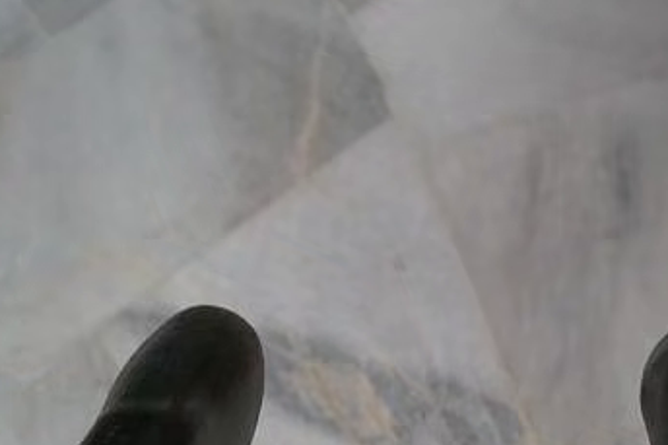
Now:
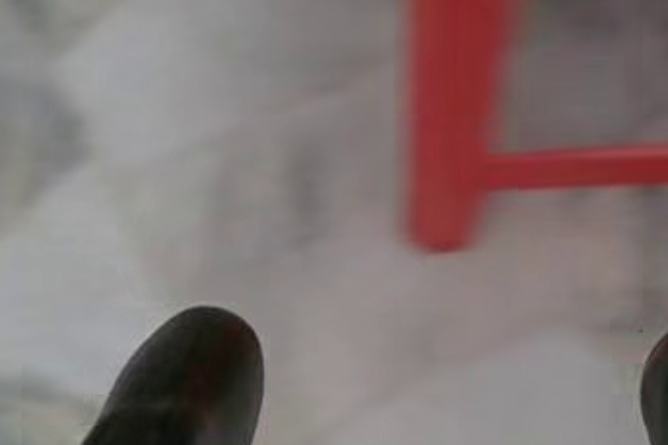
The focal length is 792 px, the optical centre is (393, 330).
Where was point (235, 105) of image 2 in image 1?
[548, 82]
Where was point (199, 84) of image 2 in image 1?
[509, 56]
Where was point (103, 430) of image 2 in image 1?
on the gripper
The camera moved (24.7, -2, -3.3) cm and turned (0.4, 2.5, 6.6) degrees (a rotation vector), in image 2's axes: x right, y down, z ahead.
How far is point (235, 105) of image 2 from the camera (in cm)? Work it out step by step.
Match in image 1: (548, 82)
Lens distortion: small
With the camera's turn undone = (548, 82) rotated by (-0.4, -2.5, -6.6) degrees = (483, 76)
Shift in x = 483 − 235 = 248 px
Pixels from centre = 483 − 393 = 90 px
Depth = (focal length × move right − pixels from centre × move ahead) ÷ shift = (792 × 24.7 − 90 × (-3.3)) ÷ 248 = (19562.4 − (-297)) ÷ 248 = 19859.4 ÷ 248 = 80.1 cm
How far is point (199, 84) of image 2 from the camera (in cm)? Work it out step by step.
Match in image 1: (509, 56)
Lens distortion: small
With the camera's turn undone = (509, 56) rotated by (-0.4, -2.5, -6.6) degrees = (442, 54)
Shift in x = 442 − 199 = 243 px
Pixels from centre = 442 − 393 = 49 px
Depth = (focal length × move right − pixels from centre × move ahead) ÷ shift = (792 × 24.7 − 49 × (-3.3)) ÷ 243 = (19562.4 − (-161.7)) ÷ 243 = 19724.1 ÷ 243 = 81.2 cm
